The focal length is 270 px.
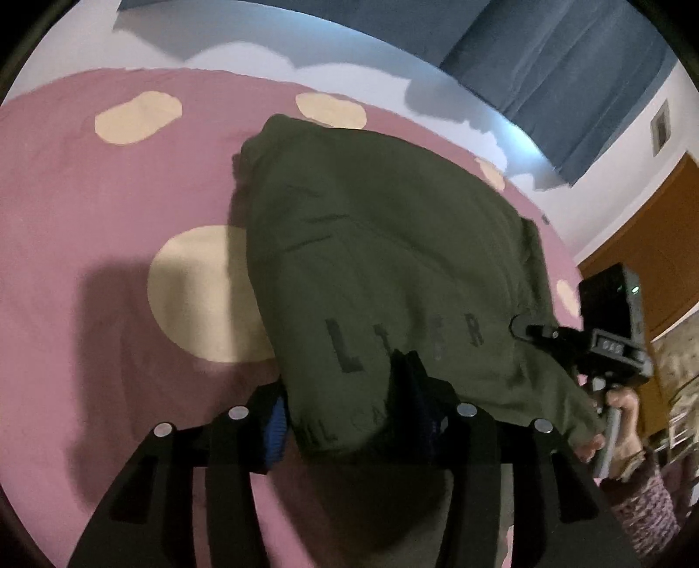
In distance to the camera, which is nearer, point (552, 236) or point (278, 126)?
point (278, 126)

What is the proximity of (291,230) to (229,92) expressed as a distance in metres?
0.282

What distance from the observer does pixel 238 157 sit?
19.7 cm

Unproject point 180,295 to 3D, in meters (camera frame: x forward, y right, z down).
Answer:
(0.128, -0.095, 0.001)

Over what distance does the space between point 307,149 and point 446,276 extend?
0.389 feet

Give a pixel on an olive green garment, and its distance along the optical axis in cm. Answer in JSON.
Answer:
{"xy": [393, 271], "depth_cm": 13.5}

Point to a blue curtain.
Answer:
(546,66)

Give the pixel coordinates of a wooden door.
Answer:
(655, 219)

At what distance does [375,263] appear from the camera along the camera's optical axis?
13.3 centimetres

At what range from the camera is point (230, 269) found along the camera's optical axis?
15.0 centimetres

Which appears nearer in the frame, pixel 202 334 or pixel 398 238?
pixel 202 334

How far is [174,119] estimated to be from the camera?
0.181 meters

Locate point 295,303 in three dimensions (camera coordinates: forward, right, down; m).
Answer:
(0.109, -0.022, 0.004)

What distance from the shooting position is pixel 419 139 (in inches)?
15.46

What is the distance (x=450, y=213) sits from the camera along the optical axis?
0.543 ft

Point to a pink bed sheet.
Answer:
(88, 219)

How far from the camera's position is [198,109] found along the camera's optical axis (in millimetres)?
202

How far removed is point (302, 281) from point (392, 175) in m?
0.095

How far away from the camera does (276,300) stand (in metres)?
0.112

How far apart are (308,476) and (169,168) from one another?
232 millimetres

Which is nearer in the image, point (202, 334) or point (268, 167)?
point (202, 334)
